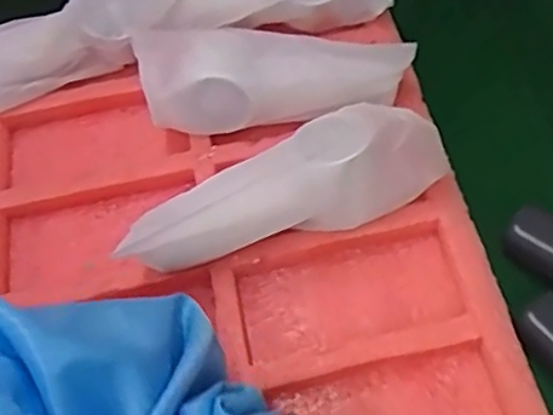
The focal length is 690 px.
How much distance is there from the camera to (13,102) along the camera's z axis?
0.531 metres

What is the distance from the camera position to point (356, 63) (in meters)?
0.478

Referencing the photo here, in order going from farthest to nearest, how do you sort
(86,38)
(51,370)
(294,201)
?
(86,38) > (294,201) > (51,370)

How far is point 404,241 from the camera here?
0.465 meters

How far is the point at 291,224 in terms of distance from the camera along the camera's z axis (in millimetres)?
426

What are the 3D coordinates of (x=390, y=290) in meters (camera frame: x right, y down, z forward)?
(0.074, 0.054, 0.455)

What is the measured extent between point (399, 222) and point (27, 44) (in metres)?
0.311

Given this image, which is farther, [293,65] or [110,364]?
[293,65]

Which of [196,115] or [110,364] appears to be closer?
[110,364]

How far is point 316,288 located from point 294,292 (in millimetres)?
15

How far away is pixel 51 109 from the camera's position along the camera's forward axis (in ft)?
1.758

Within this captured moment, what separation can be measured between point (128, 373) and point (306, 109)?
247 mm

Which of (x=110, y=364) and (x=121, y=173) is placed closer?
(x=110, y=364)

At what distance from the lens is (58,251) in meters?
0.503

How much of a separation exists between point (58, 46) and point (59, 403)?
316 millimetres

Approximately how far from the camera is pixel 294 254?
1.499 ft

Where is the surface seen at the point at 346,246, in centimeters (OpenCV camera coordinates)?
(4.7, 2.6, 46.5)

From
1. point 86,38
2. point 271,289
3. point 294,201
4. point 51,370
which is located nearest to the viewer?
point 51,370

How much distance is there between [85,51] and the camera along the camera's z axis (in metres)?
0.527

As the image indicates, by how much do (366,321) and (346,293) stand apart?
23 millimetres

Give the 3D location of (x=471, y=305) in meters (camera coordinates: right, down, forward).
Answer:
(0.120, 0.060, 0.427)

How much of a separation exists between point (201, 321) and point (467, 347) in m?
0.167

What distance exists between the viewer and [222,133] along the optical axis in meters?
0.503
